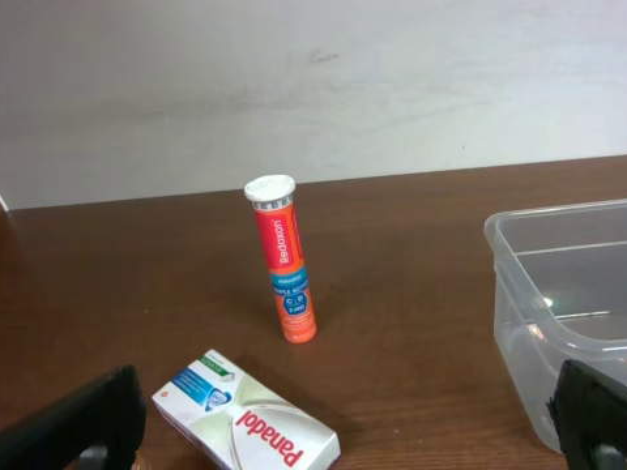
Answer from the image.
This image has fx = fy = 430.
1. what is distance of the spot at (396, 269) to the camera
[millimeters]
approximately 414 mm
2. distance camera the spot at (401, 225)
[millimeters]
approximately 486 mm
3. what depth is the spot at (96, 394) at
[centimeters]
approximately 8.3 cm
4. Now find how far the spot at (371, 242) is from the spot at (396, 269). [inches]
approximately 2.3 in
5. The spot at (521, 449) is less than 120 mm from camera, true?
no
